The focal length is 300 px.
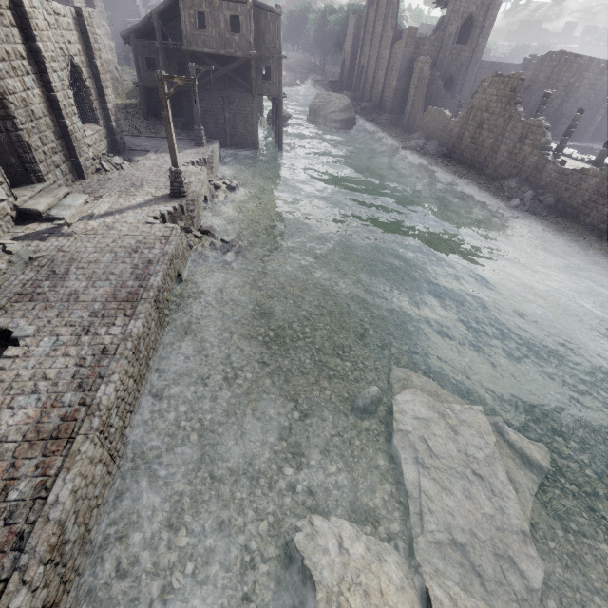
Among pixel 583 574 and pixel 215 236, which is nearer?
pixel 583 574

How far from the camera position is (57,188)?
13062 mm

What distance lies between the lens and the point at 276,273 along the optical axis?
13.9 meters

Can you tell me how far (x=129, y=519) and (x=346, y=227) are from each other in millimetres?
16699

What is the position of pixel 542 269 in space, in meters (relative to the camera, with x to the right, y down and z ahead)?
(12.94, -1.88, 16.47)

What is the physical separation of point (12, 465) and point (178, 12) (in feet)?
112

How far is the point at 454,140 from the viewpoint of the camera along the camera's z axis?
99.9 feet

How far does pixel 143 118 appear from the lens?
27.6 metres

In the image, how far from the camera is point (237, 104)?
25.9 meters

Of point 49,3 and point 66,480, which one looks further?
point 49,3

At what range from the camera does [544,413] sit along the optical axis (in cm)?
960

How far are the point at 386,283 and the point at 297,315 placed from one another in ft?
16.7

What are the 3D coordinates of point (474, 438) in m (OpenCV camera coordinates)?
(4.54, 3.58, 8.09)

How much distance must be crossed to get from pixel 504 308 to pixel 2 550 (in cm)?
1676

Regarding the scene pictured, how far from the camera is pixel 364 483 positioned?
286 inches

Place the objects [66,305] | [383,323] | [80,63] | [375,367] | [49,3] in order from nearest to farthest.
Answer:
[66,305], [375,367], [383,323], [49,3], [80,63]

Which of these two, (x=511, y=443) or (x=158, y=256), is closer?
(x=511, y=443)

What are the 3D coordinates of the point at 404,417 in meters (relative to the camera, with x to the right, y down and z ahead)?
(2.80, 3.18, 8.51)

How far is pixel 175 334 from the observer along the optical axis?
1002 centimetres

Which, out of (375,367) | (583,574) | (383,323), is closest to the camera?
(583,574)

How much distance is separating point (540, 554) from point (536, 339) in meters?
8.12

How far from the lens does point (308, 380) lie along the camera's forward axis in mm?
9500

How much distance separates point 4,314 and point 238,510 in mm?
7691
